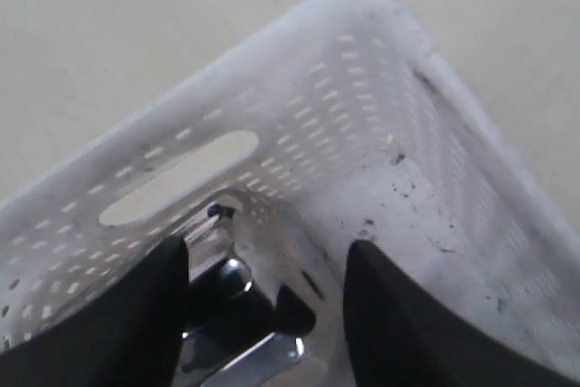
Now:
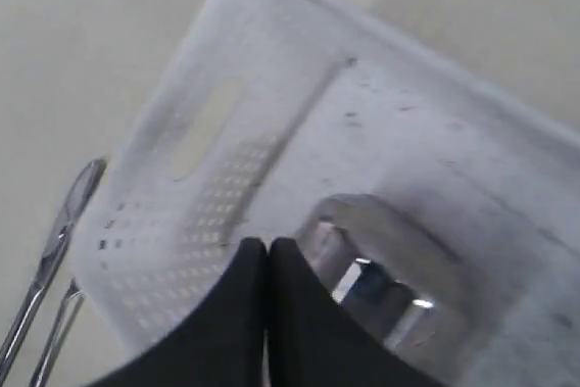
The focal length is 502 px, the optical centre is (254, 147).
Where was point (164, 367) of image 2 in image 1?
on the gripper
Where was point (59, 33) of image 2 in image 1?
[0, 32]
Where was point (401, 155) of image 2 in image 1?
hidden
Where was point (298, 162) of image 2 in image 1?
hidden
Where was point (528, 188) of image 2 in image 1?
out of view
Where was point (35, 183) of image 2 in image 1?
out of view
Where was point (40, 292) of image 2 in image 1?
out of view
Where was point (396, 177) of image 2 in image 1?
hidden
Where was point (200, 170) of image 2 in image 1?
hidden
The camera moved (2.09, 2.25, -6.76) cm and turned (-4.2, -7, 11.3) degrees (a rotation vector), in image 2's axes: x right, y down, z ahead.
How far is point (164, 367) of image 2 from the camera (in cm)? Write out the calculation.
In image 1: it moves with the camera, so can't triangulate
Depth ~ 6.4 cm
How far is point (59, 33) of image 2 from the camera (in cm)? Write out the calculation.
In image 1: (0, 32)
Lens distortion: small
Without the rotation = (0, 32) rotated by (4.2, 7, -11.3) degrees = (49, 45)
Parallax in y = 45 - 33 = 12 px
Pixels from centre = 45 - 147 = -102 px
Depth = (focal length * move down - pixels from centre * move ahead) / parallax = (502 * 2.25 - (-102) * (-6.76)) / 12 = (1129.5 - 689.52) / 12 = 439.98 / 12 = 36.7 cm
